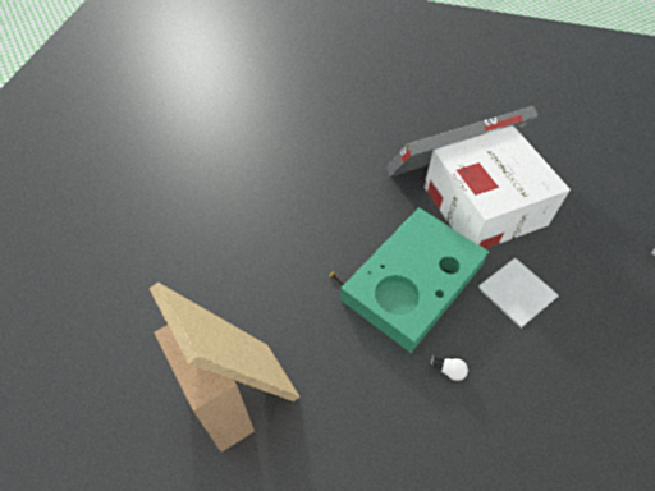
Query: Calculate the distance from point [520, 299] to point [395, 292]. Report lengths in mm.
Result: 130
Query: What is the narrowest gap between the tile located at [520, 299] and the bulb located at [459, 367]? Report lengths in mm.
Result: 78
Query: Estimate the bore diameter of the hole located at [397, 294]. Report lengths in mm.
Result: 45
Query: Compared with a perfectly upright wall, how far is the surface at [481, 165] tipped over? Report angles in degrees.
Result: 90
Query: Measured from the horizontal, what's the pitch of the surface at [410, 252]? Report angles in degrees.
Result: 0
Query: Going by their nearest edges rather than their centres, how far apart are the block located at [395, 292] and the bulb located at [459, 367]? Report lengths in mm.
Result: 19
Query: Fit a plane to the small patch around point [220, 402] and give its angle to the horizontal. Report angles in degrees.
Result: 89
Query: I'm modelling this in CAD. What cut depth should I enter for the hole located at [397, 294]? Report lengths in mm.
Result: 12
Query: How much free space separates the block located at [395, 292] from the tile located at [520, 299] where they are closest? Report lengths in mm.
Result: 11
